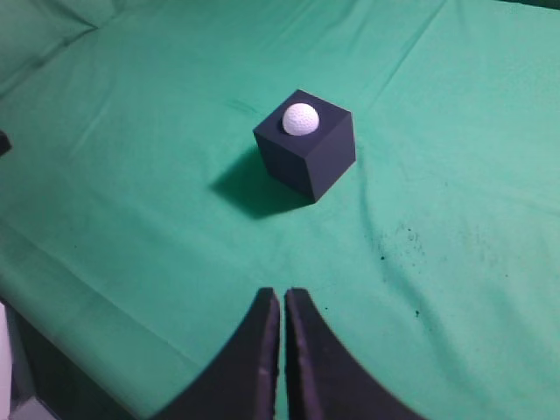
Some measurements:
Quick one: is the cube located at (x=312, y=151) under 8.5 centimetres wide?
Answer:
no
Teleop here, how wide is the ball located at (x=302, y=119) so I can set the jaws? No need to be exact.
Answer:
approx. 4 centimetres
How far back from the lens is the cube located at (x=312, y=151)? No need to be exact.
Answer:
approx. 45 centimetres
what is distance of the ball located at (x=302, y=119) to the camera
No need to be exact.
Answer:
approx. 47 centimetres
